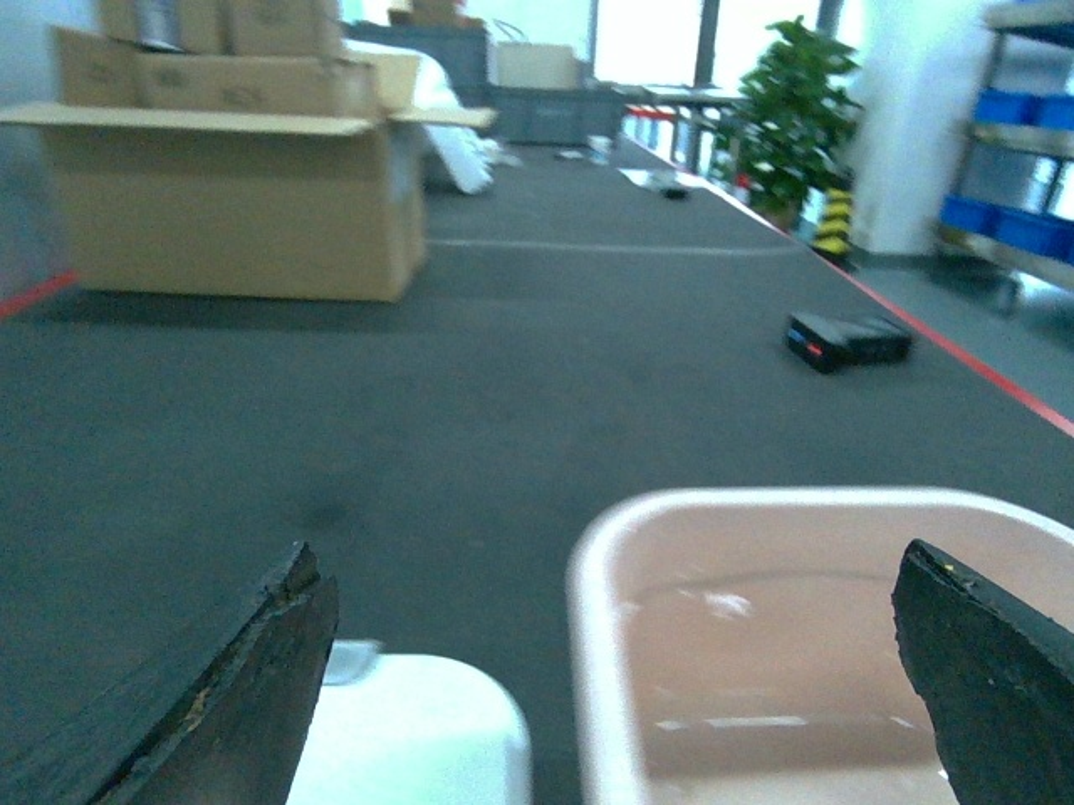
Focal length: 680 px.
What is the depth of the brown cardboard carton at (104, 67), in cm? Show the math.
Actual size ≈ 10.0 cm
Edge pixels: (57, 67), (135, 67)
Apparent size = 135 − 57 = 78 px
Distance from the camera = focal length × actual size ÷ apparent size = 680 × 10.0 ÷ 78 = 87.2 cm
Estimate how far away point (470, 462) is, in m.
0.622
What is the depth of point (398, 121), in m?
0.898
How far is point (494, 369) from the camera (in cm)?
80.4
